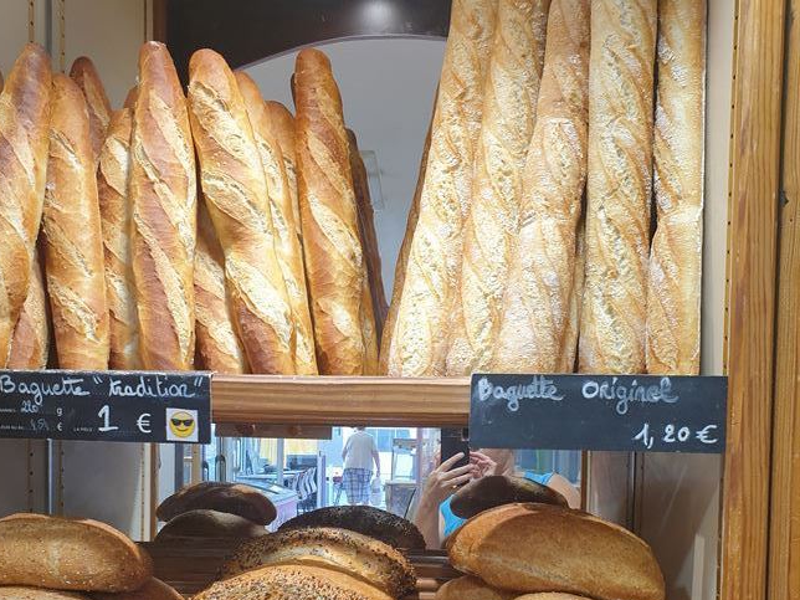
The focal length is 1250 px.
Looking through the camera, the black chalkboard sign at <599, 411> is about 1.39 meters away.
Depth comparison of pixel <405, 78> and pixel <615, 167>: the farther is pixel <405, 78>.
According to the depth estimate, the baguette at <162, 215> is 1.57 meters from the camera.
